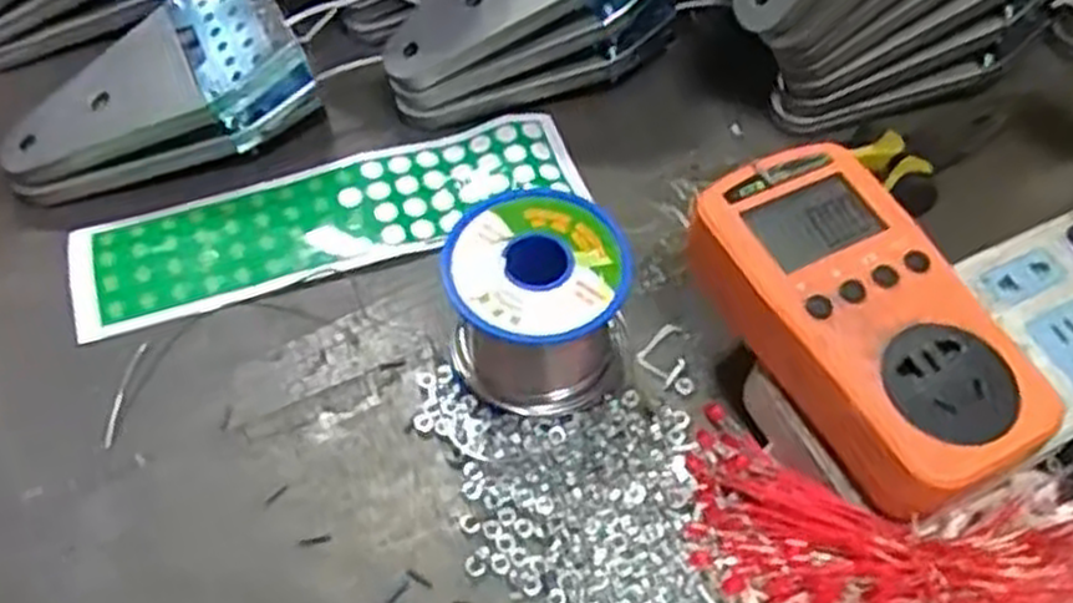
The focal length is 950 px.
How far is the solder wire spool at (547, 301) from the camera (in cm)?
35.7
